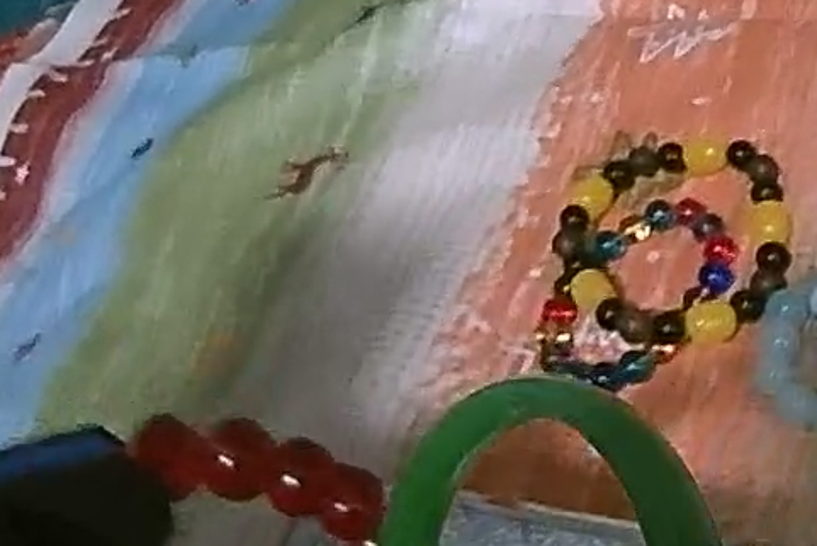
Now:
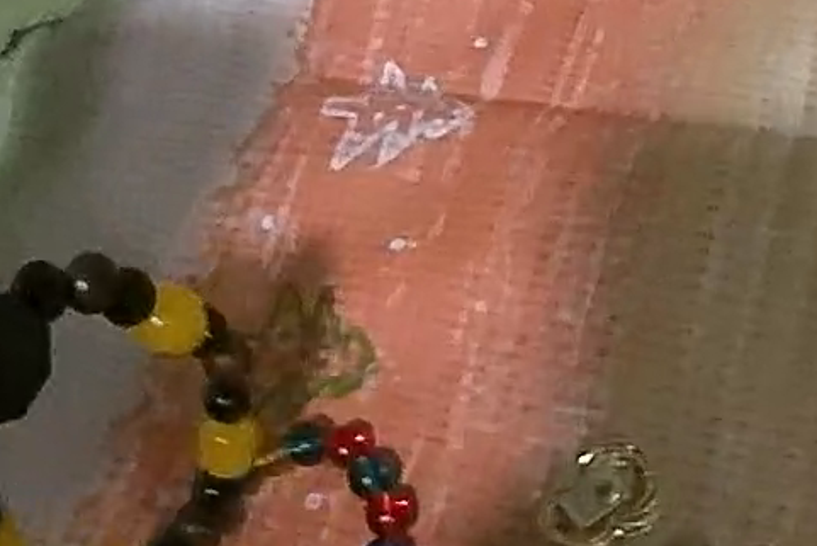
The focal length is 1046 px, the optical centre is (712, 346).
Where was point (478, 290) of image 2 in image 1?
[761, 119]
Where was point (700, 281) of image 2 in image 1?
out of view
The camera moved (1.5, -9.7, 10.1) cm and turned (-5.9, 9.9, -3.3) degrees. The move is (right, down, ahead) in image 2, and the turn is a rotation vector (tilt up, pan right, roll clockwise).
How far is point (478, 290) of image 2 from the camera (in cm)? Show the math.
In image 1: (761, 119)
Lens distortion: small
Corrected for the turn = (761, 119) rotated by (5.9, -9.9, 3.3) degrees = (595, -1)
Disparity in y = -1 - 290 = -291 px
Pixels from centre = -1 - 346 = -347 px
Depth = (focal length * move down - pixels from centre * move ahead) / disparity = (1046 * (-9.7) - (-347) * 10.1) / (-291) = (-10146.2 - (-3504.7)) / (-291) = -6641.5 / (-291) = 22.8 cm
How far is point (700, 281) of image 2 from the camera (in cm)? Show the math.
In image 1: out of view, so can't triangulate
Estimated depth ~ 22.4 cm
